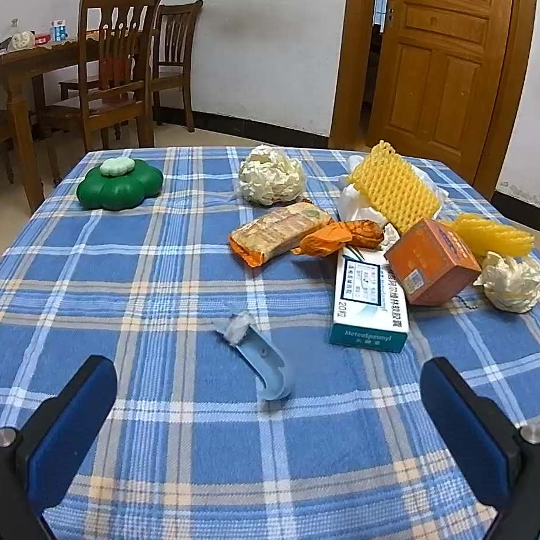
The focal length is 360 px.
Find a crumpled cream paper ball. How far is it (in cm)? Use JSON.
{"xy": [273, 174], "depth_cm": 34.3}
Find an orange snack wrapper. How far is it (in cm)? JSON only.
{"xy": [279, 234], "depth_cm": 29.1}
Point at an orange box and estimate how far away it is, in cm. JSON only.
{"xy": [432, 262], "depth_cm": 22.3}
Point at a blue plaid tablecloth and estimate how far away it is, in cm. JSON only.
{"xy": [158, 454], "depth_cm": 15.4}
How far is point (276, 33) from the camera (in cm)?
183.0
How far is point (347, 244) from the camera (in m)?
0.28
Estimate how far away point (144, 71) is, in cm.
139.5
